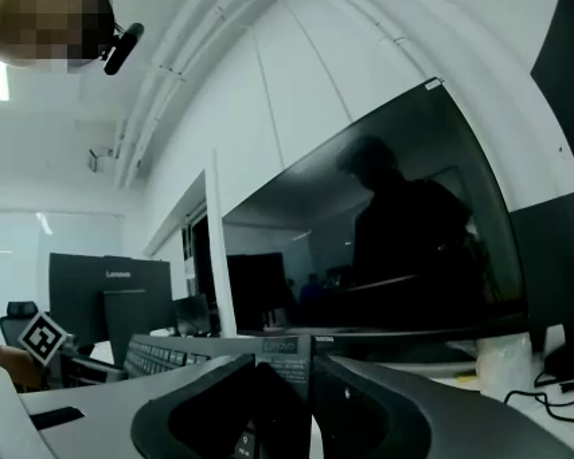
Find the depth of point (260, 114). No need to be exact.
Point (260, 114) sits about 37 inches away.

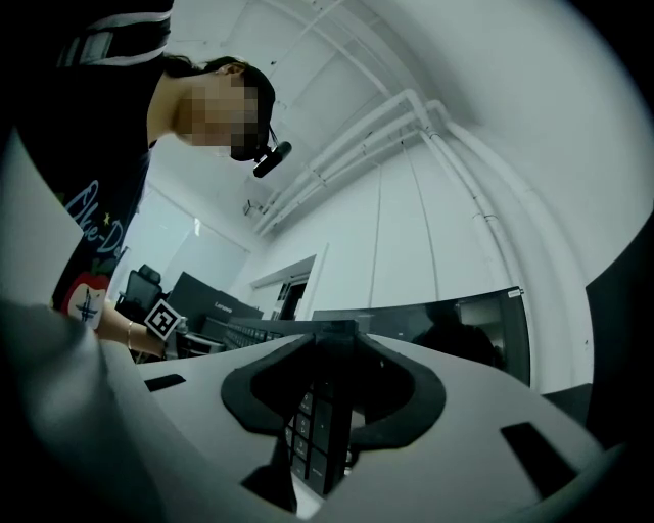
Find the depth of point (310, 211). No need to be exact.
Point (310, 211) sits about 92 inches away.

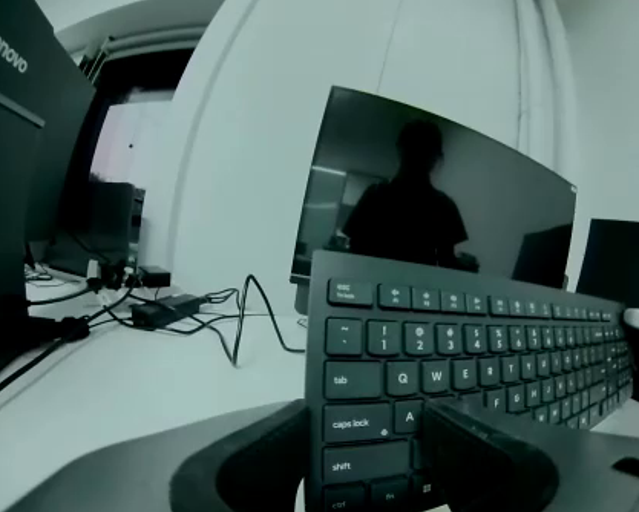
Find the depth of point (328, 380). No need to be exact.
Point (328, 380) sits about 3 inches away.

